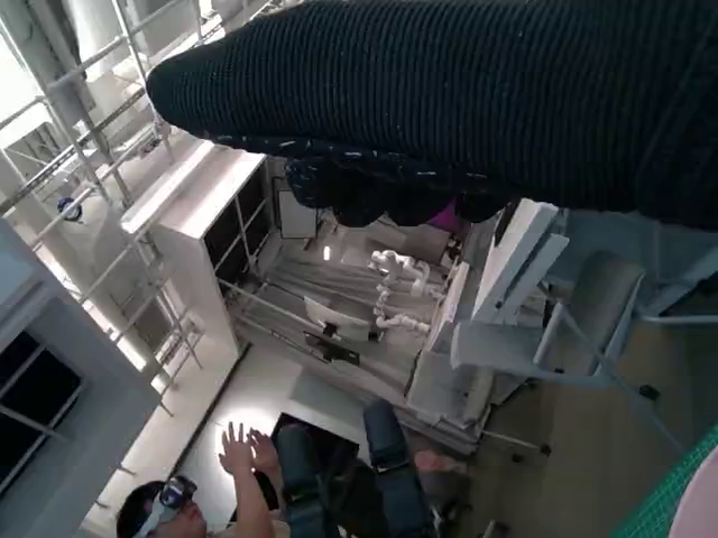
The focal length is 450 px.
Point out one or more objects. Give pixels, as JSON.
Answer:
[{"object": "person", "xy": [185, 503]}]

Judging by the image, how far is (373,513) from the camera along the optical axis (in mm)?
2491

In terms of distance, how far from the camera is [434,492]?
3.834 metres
